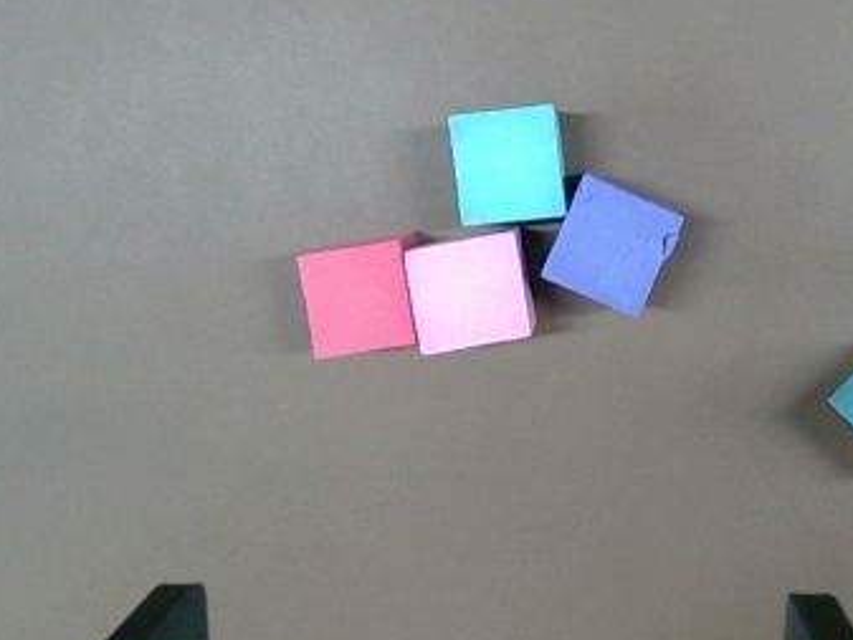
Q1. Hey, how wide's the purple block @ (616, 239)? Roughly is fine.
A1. 6 centimeters.

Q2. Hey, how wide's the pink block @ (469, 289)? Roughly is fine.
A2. 7 centimeters.

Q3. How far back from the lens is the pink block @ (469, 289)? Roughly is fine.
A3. 55 centimeters.

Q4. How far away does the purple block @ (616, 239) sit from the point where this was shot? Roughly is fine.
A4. 54 centimeters.

